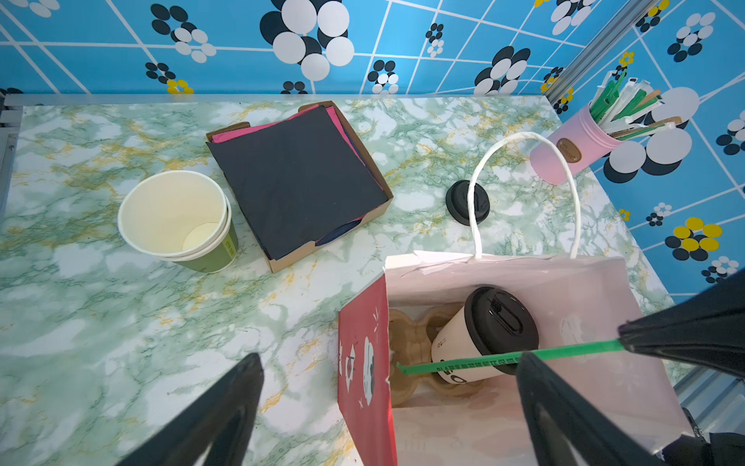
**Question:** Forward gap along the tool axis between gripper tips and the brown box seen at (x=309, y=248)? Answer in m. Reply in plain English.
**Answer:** Approximately 0.262 metres.

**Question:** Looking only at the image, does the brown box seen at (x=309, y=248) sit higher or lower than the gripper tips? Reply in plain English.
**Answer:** The brown box seen at (x=309, y=248) is higher in the image.

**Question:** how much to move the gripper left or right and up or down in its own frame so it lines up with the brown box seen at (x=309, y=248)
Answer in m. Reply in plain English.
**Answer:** The alignment correction needed for the brown box seen at (x=309, y=248) in the tool frame is 0.111 metres to the left and 0.121 metres down.

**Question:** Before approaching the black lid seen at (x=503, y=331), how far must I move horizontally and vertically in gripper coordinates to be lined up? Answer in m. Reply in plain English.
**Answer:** The gripper should go 0.130 metres to the right and 0.144 metres down.

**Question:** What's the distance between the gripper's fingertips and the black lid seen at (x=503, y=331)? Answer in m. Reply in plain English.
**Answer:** The gap is 0.240 metres.

